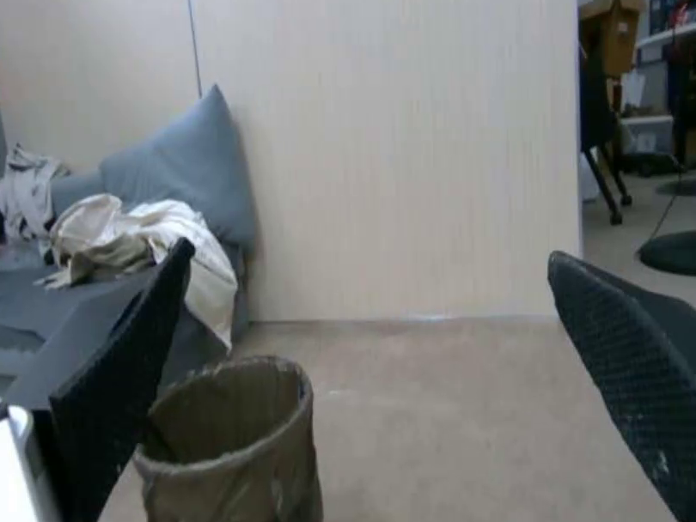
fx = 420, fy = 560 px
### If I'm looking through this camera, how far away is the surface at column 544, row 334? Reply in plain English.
Looking through the camera, the surface at column 544, row 334 is about 4.0 feet away.

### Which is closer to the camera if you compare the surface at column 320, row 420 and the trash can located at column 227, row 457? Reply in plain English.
Between the surface at column 320, row 420 and the trash can located at column 227, row 457, the one more in the foreground is the trash can located at column 227, row 457.

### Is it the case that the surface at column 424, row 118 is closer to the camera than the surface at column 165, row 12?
Yes.

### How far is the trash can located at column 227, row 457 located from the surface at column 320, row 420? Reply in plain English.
The surface at column 320, row 420 lies at a distance from the trash can located at column 227, row 457 of about 1.9 feet.

